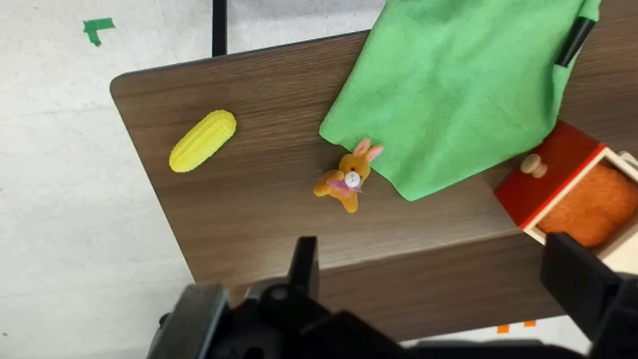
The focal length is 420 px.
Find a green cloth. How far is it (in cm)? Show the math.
Location: (453, 91)
Opposite edges: (371, 29), (553, 126)
Size in pixels = √((553 − 371)² + (126 − 29)²) = 206 px
True size ≈ 21.6 cm
Depth = focal length × true size ÷ size in pixels = 420 × 21.6 ÷ 206 = 44.0 cm
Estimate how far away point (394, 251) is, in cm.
54.9
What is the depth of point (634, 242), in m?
0.406
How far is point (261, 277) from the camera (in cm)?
56.2
